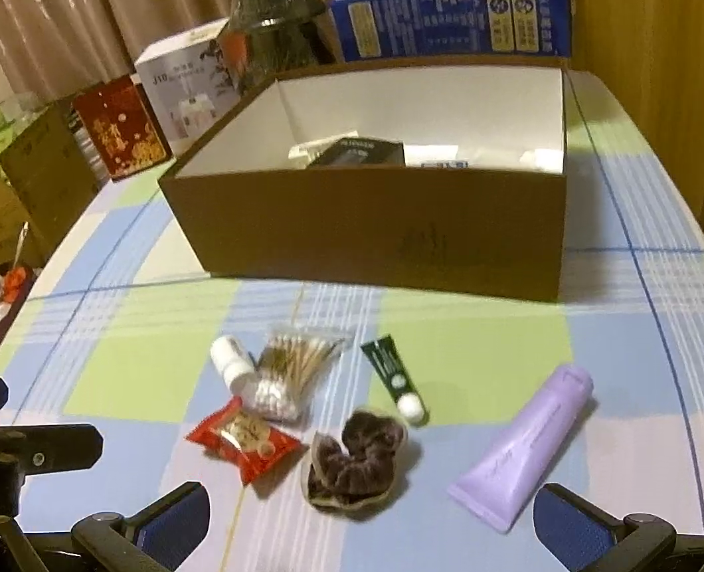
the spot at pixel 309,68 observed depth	55.0 cm
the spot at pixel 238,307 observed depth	44.6 cm
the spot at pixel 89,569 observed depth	7.0 cm
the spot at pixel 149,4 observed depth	139.0 cm
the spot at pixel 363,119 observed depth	57.7 cm
